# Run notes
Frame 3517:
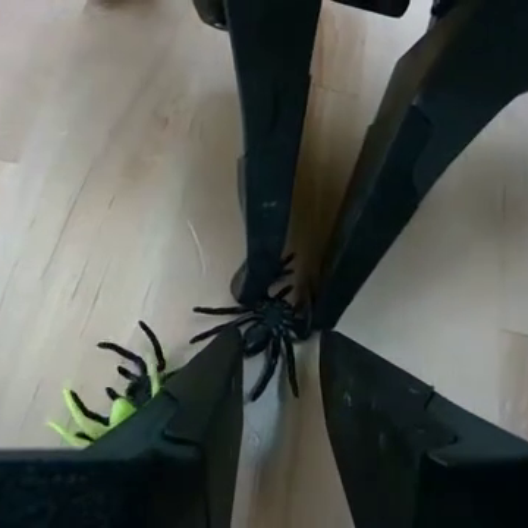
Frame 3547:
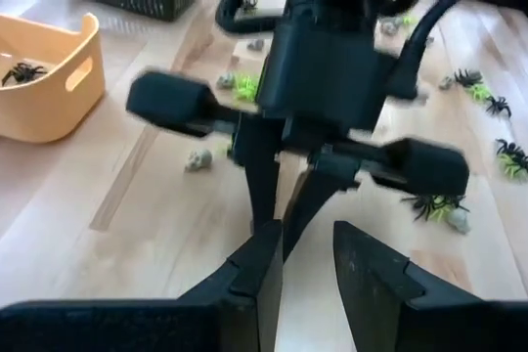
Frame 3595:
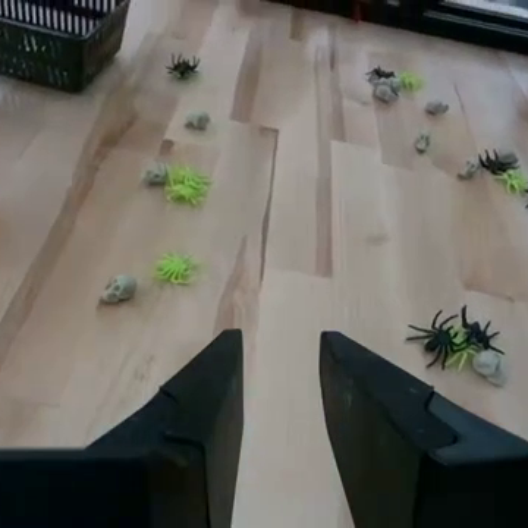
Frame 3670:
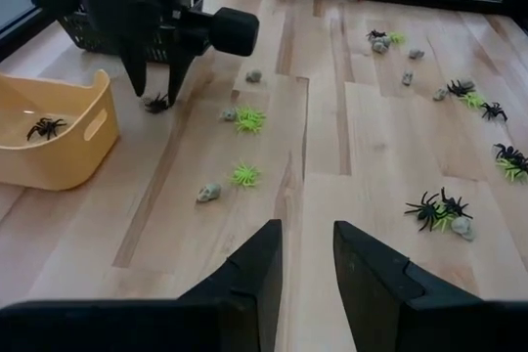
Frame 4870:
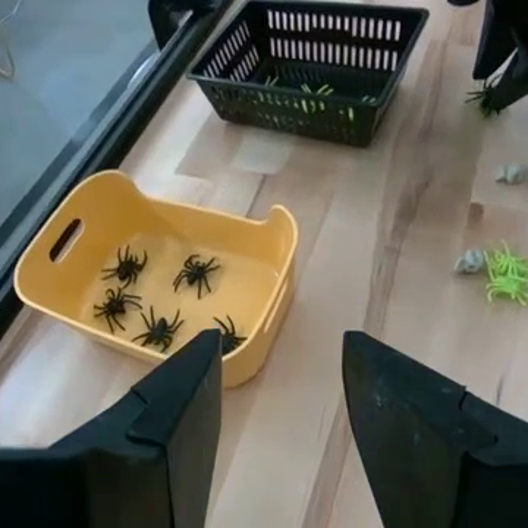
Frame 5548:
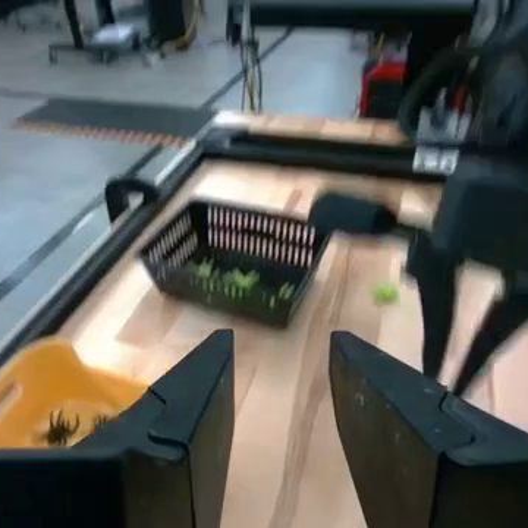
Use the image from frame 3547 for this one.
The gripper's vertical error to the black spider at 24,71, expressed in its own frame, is 5.0 cm up.
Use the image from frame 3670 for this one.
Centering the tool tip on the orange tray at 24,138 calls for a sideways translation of 24.3 cm left.
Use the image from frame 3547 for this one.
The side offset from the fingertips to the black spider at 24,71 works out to 22.9 cm left.
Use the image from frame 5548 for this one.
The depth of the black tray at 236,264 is 48.2 cm.
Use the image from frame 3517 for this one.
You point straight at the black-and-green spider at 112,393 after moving 3.8 cm left and 0.7 cm down.
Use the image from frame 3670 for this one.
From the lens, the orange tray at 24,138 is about 28.4 cm away.
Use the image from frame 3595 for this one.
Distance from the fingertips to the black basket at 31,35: 34.3 cm.
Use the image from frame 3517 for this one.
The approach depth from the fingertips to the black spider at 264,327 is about 0.6 cm.
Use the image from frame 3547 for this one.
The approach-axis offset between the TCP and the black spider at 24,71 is 18.4 cm.
